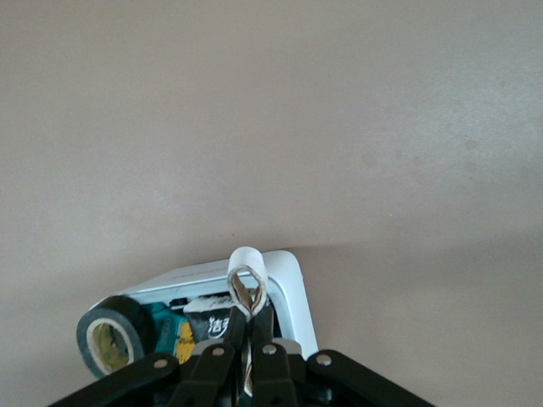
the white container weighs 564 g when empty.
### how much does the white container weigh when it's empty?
it weighs 564 g when empty.

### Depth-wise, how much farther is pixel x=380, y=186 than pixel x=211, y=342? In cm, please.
17.4

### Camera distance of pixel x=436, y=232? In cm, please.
29.7

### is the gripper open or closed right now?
it looks closed, or nearly so, with its fingertips close together.

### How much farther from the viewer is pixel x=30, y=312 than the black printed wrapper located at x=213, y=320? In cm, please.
19.1

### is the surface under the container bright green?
no, it's a plain beige-grey

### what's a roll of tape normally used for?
it's used for sticking, sealing or wrapping things.

